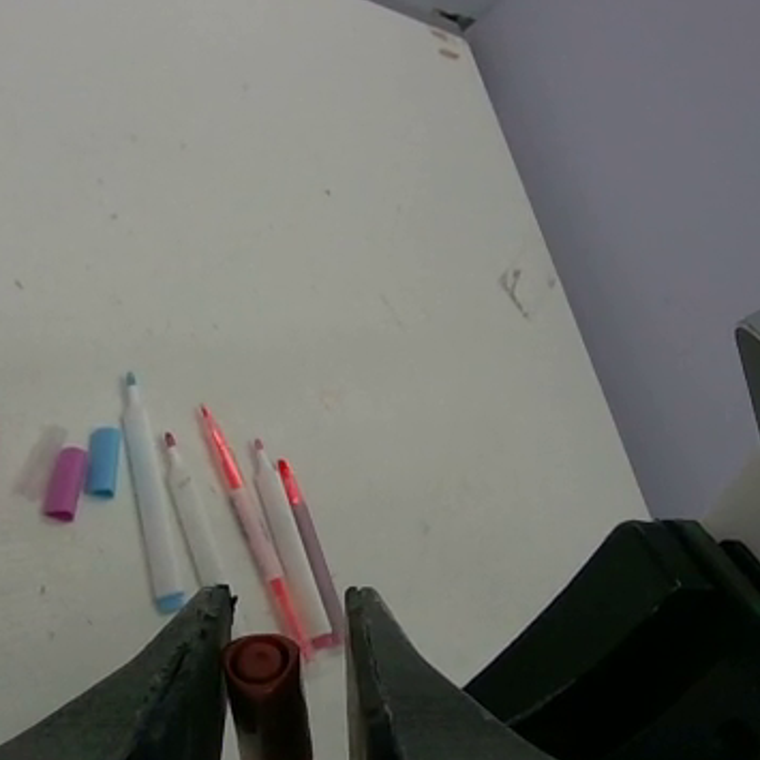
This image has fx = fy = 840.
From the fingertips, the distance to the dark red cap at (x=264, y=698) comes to three centimetres.
